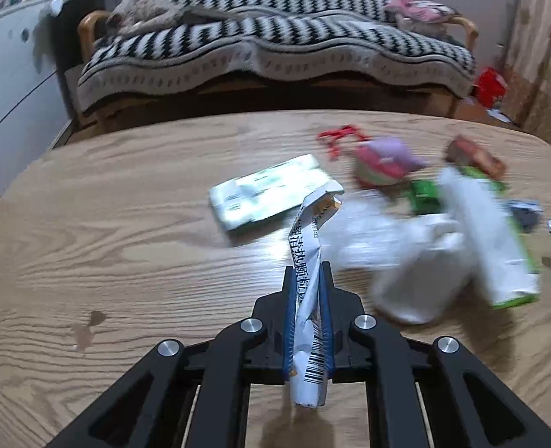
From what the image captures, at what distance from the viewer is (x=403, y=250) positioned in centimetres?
15.5

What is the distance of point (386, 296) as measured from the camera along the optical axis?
0.549ft

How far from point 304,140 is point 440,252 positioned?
217 millimetres

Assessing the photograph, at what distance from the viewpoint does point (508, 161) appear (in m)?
0.307

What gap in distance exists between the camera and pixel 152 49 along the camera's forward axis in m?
0.676

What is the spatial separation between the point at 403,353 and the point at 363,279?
0.140 m

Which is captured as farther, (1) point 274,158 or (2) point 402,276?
(1) point 274,158

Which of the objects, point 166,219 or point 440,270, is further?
point 166,219

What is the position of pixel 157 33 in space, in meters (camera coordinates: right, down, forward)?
(-0.451, -0.670, 0.716)

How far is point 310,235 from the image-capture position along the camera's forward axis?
0.426 ft

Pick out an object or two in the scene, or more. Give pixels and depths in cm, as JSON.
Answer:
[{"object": "white bag", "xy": [420, 272], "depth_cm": 15.2}, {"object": "twisted white wrapper", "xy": [309, 272], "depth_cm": 11.5}, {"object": "pink-and-purple toy", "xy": [383, 161], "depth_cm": 23.3}, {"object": "long white-and-green pack", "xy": [490, 238], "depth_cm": 13.8}, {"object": "red ribbon", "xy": [338, 137], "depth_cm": 29.9}]

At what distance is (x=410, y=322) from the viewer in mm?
163

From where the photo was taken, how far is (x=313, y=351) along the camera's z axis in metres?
0.092

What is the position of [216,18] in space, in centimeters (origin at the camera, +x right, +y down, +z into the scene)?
(-25.0, -76.4, 77.3)

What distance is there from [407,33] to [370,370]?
3.996 ft

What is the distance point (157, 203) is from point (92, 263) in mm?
89

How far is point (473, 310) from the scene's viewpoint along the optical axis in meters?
0.168

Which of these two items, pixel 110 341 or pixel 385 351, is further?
pixel 110 341
